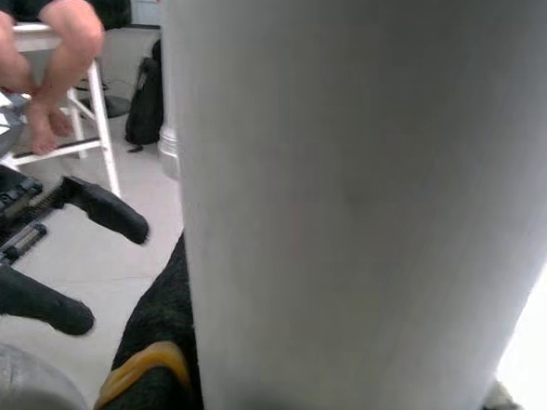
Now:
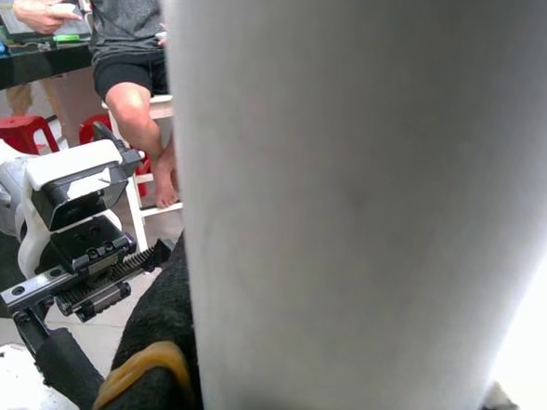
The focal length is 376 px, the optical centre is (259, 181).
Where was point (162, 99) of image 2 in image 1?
[29, 27]
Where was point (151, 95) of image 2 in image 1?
[14, 22]
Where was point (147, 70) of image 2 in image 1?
out of view
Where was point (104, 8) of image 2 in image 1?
out of view
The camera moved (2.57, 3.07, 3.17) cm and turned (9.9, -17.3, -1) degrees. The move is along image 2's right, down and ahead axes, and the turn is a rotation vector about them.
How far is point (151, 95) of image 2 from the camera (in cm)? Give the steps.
Match in image 1: (14, 22)
Lens distortion: small
With the camera's turn undone = (14, 22) rotated by (-9.9, 17.3, 1) degrees = (162, 106)
Shift in x = 162 − 151 = 11 px
Pixels from centre = 162 − 259 = -97 px
Depth = (focal length × move right − pixels from centre × move ahead) ÷ shift = (376 × 2.57 − (-97) × 3.17) ÷ 11 = (966.32 − (-307.49)) ÷ 11 = 1273.81 ÷ 11 = 115.8 cm
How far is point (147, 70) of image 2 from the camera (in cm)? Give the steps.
Match in image 1: out of view, so can't triangulate
Estimated depth ≈ 119.9 cm
